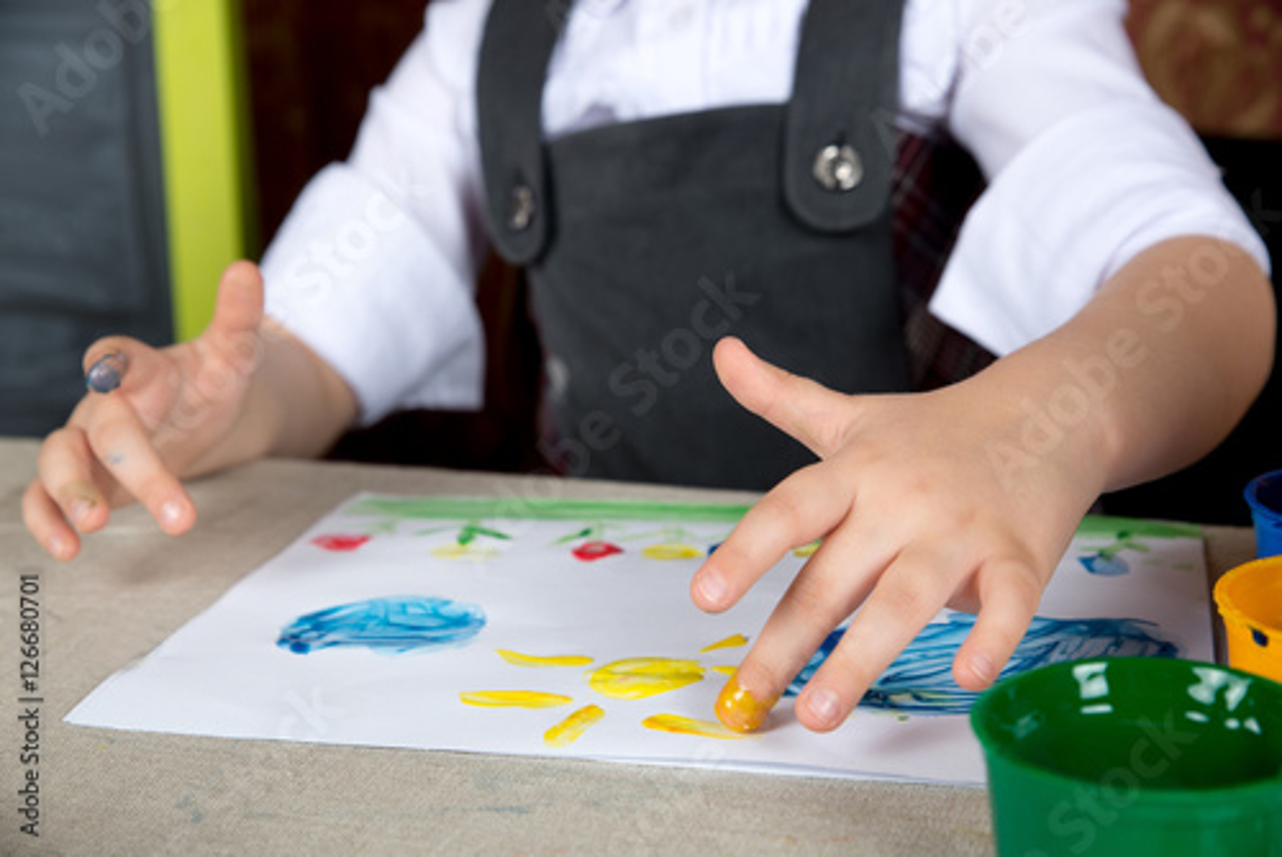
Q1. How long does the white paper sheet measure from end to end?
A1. about 0.295 meters

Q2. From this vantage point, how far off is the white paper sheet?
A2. about 0.546 meters

